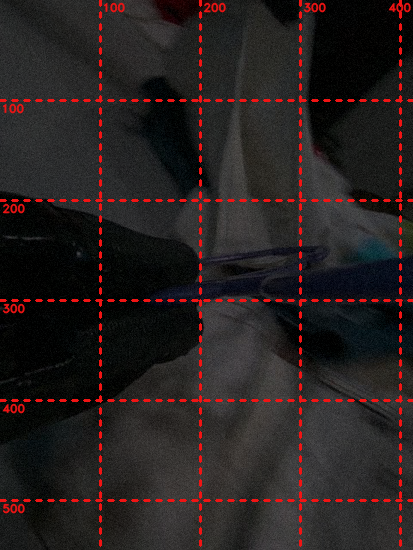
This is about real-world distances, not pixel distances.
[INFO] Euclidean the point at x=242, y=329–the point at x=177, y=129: 0.209 m
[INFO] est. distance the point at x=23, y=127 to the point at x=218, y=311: 0.179 m
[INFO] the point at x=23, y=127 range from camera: 0.232 m
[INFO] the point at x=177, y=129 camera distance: 0.332 m
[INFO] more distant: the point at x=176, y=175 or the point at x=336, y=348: the point at x=176, y=175
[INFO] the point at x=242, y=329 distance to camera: 0.233 m
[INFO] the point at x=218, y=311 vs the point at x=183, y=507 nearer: the point at x=183, y=507
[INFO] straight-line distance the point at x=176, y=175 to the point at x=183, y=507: 0.265 m
